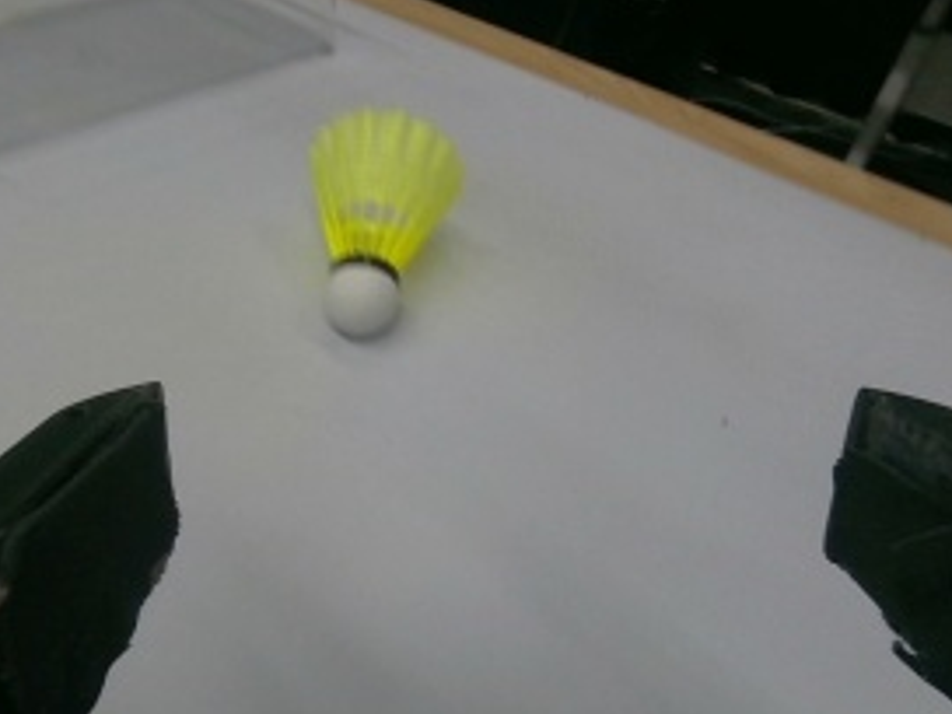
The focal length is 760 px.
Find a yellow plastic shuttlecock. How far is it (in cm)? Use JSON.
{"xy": [383, 162], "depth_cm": 28.9}
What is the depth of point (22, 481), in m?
0.066
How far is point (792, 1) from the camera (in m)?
1.946
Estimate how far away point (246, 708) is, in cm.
18.8
